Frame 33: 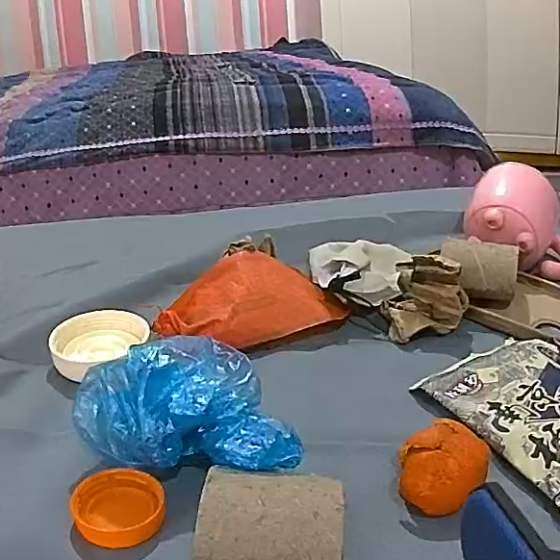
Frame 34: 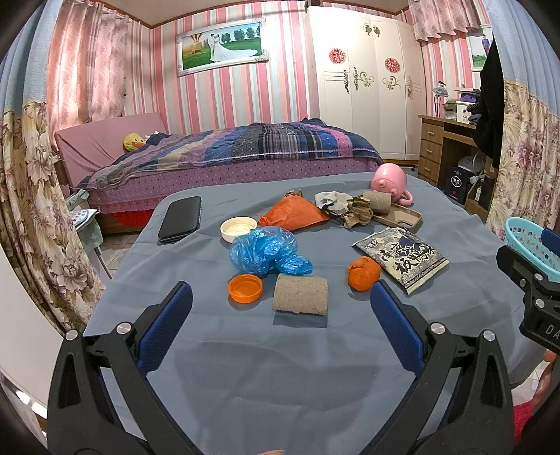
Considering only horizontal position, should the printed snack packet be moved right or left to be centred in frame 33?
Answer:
left
